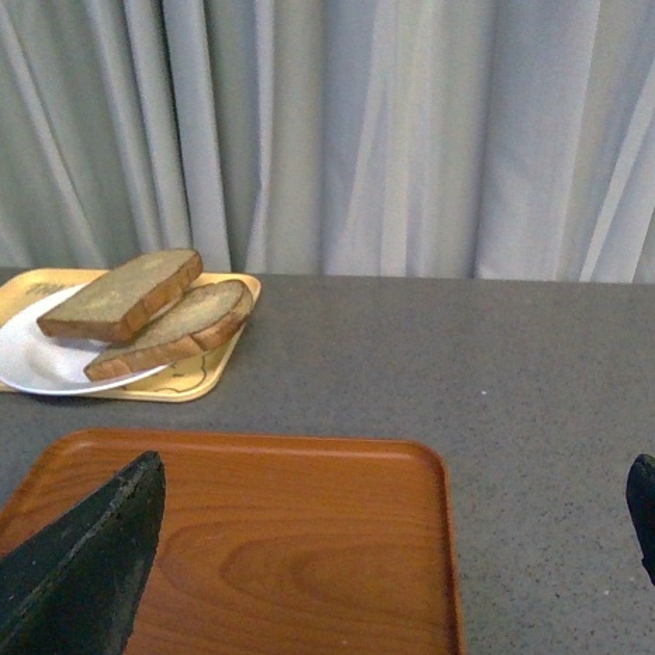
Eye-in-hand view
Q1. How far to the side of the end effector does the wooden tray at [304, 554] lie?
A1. left: 1.5 inches

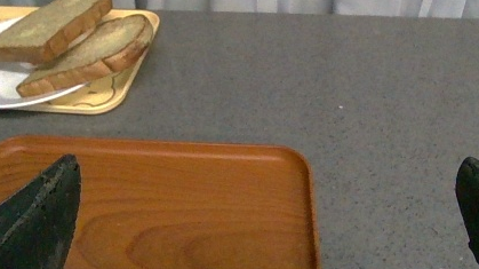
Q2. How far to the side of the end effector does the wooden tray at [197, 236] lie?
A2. left: 1.4 inches

